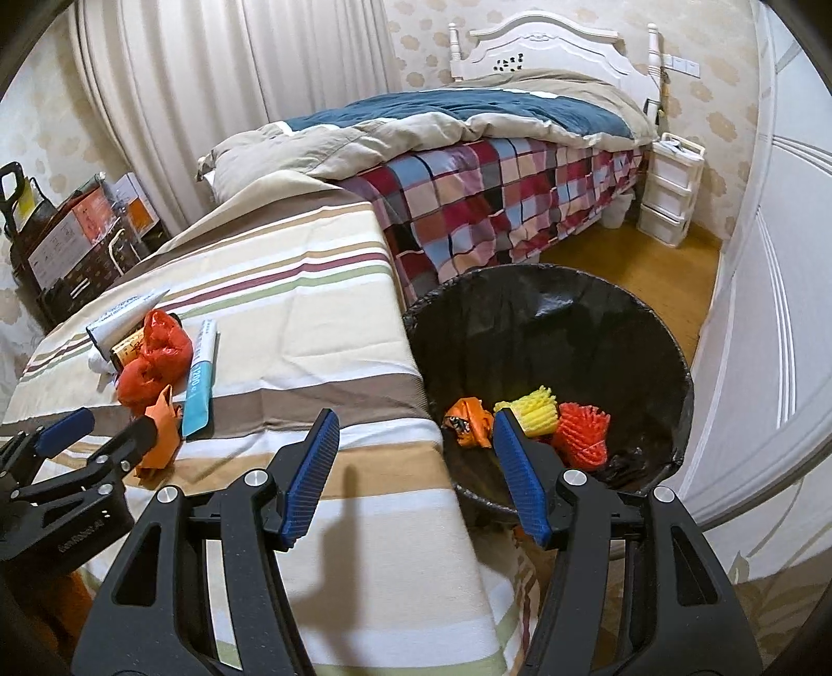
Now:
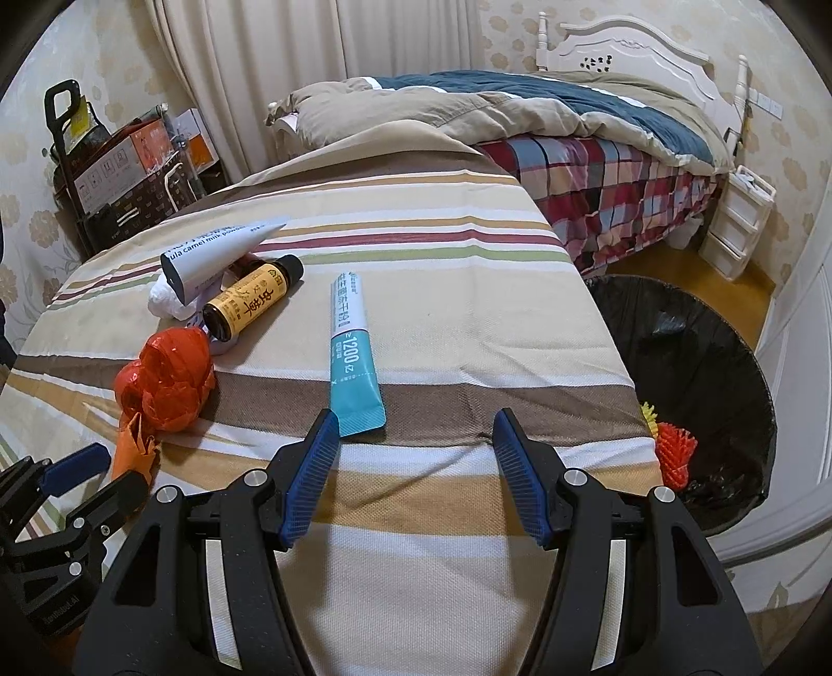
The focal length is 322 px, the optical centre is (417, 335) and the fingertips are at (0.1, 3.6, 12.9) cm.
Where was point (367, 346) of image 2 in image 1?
[208, 371]
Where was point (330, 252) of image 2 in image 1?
[205, 304]
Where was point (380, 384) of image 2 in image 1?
[213, 397]
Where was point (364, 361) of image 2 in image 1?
[202, 383]
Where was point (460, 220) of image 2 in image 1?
[301, 257]
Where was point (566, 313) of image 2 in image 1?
[356, 320]
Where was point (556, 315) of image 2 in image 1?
[347, 323]
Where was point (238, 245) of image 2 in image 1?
[136, 313]
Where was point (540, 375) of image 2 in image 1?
[317, 375]
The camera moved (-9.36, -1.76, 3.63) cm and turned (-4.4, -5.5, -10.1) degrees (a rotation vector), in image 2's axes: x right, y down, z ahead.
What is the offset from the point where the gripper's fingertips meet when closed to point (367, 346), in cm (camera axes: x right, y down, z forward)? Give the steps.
In image 1: (208, 371)
Lens distortion: too large to triangulate
Estimated depth ≈ 14.6 cm
Right of the camera = (x - centre x) · depth / focal length = (367 - 417) · 14.6 / 322 = -2.3 cm
Down from the camera = (y - centre y) · depth / focal length = (346 - 335) · 14.6 / 322 = 0.5 cm
From the fingertips = (right, down, depth) - fingertips = (-2.3, 0.5, 14.6) - (0.1, 3.6, 12.9) = (-2.4, -3.1, 1.7) cm
Is that point where the fingertips would close? no
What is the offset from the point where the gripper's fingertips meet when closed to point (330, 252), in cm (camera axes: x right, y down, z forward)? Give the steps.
In image 1: (205, 304)
Lens distortion: too large to triangulate
Estimated depth ≈ 21.5 cm
Right of the camera ≈ -6.1 cm
Down from the camera ≈ -5.9 cm
From the fingertips = (right, down, depth) - fingertips = (-6.1, -5.9, 21.5) - (0.1, 3.6, 12.9) = (-6.2, -9.5, 8.6) cm
Is that point where the fingertips would close? no
